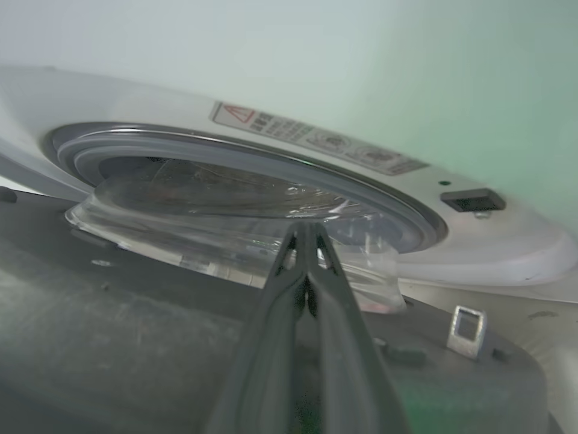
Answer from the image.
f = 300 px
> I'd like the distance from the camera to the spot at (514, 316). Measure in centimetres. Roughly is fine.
49 centimetres.
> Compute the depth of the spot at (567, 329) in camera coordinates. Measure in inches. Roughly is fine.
17 inches.
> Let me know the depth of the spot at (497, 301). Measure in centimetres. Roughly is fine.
52 centimetres.
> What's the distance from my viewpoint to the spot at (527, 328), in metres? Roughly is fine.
0.48 metres.
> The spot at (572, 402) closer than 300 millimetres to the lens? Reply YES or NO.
NO.
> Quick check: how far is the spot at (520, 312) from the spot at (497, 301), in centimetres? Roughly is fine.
4 centimetres.
